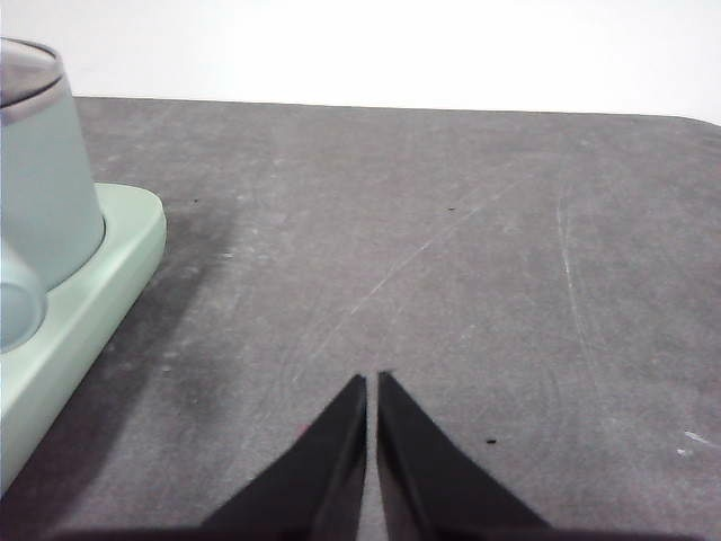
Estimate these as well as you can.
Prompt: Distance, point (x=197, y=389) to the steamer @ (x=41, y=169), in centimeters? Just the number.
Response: 13.0

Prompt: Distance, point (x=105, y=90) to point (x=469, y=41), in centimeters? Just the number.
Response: 49.7

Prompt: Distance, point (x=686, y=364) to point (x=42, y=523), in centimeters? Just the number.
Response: 33.9

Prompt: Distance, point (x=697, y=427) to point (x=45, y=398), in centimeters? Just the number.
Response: 31.0

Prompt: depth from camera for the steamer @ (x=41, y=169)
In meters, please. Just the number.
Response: 0.230

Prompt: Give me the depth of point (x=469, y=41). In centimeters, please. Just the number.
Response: 65.0

